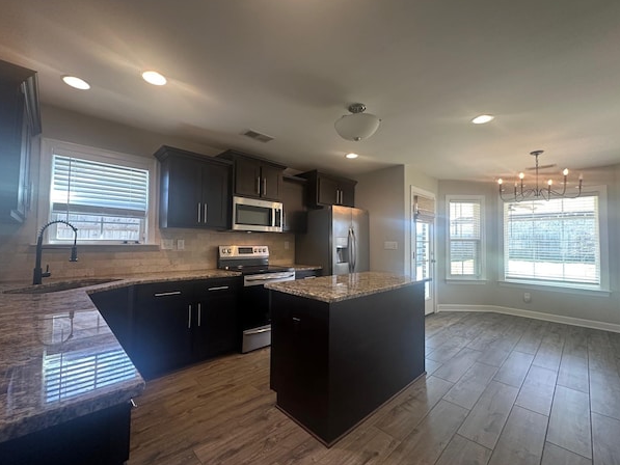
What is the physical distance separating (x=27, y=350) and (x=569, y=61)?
10.1 ft

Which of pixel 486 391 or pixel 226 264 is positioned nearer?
pixel 486 391

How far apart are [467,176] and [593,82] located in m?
2.88

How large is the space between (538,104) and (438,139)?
942 mm

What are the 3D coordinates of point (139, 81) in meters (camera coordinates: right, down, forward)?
(-1.29, -1.14, 2.09)

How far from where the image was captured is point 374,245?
14.7 feet

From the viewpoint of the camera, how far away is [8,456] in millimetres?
529

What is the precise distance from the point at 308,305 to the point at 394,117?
6.32ft

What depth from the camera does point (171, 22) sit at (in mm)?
1531

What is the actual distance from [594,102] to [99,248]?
4.61m

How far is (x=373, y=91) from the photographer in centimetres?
218

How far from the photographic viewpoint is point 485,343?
345 cm

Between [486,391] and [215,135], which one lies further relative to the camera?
[215,135]

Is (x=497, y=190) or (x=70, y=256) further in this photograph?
(x=497, y=190)

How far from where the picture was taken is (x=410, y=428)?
6.17 ft

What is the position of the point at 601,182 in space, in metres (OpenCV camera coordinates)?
(4.38, -0.75, 4.16)

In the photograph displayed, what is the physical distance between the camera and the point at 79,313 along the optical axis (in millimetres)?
1252

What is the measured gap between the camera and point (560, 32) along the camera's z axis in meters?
1.57

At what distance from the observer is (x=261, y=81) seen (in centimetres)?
207

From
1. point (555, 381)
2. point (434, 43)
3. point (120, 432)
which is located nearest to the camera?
point (120, 432)

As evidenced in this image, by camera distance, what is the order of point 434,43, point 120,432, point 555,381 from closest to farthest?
point 120,432 → point 434,43 → point 555,381

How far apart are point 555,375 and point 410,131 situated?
2767 mm

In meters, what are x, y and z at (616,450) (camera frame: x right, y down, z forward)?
(1.88, 1.34, 1.69)
